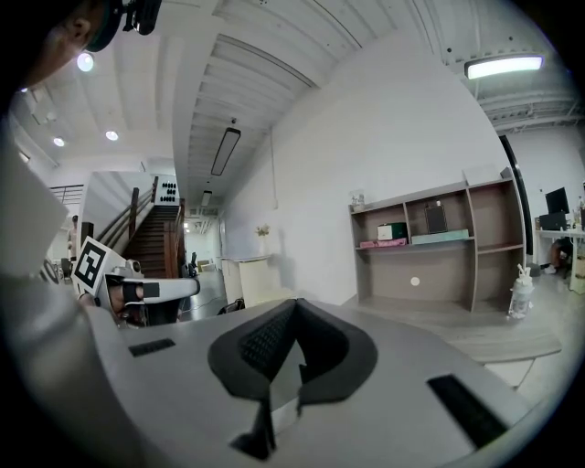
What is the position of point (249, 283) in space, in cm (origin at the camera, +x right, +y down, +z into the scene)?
(-45.3, 51.8, 128.3)

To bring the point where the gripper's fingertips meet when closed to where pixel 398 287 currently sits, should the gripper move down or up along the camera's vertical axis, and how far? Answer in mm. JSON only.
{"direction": "down", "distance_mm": 281}

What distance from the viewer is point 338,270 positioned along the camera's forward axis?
1.01 m

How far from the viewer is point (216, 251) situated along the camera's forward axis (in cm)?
449.1

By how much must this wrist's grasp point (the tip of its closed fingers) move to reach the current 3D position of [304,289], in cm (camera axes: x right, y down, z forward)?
(9.7, 51.3, 118.4)

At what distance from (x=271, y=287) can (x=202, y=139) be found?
8.022 feet

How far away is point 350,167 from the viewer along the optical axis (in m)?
0.91

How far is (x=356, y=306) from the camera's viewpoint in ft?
2.29

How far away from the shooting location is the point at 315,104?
112.3cm

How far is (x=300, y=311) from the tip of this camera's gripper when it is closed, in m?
0.02

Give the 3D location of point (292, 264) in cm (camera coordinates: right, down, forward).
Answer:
(-2.8, 34.8, 142.6)

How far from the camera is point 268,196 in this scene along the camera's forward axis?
1808mm

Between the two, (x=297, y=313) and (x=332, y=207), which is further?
(x=332, y=207)

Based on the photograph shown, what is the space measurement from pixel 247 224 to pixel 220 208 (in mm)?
2475

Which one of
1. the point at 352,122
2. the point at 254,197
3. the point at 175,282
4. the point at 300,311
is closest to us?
the point at 300,311

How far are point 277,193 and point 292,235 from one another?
22.99 inches

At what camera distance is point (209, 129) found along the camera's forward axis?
5.187 ft

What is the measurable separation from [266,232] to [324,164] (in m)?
0.89

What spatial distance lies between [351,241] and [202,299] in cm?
276.5

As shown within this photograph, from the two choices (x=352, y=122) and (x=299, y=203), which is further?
(x=299, y=203)

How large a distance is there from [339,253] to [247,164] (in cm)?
247.1

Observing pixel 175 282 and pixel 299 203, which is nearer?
pixel 175 282

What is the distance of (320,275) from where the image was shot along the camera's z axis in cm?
114.7

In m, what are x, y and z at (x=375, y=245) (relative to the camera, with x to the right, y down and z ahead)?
(0.413, 0.072, 0.658)

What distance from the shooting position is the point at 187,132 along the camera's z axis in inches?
53.45

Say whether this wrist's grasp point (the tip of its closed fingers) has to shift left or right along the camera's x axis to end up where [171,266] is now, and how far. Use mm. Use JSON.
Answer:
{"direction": "left", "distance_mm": 1663}

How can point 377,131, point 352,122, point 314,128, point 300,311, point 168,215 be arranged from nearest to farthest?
point 300,311 → point 377,131 → point 352,122 → point 314,128 → point 168,215
